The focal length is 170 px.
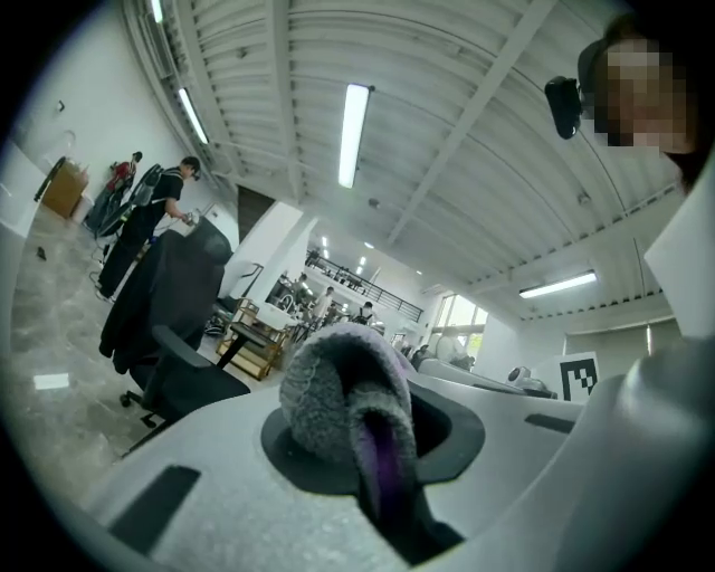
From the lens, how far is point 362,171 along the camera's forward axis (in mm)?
2082

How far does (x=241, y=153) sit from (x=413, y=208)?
359.8 centimetres

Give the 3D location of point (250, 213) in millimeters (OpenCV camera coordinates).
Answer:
(-2902, -1858, 3663)

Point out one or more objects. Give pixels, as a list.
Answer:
- soft cloth (334,384)

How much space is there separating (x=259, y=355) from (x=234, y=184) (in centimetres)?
410.0

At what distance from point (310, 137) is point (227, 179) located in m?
2.915

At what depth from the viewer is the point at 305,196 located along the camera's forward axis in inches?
120.53

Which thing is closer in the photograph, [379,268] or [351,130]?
[351,130]

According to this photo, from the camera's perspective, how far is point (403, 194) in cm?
216.3

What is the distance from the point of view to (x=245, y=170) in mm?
2927

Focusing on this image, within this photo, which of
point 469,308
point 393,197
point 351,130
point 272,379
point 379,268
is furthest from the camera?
point 469,308

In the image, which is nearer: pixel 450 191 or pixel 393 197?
pixel 450 191

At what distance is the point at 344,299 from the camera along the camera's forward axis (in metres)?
4.662

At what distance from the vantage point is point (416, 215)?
7.825 ft

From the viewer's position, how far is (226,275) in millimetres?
2597

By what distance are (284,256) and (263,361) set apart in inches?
65.54

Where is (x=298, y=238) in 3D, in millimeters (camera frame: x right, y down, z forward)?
(-1155, -847, 2817)

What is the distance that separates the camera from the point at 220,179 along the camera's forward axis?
3.142m
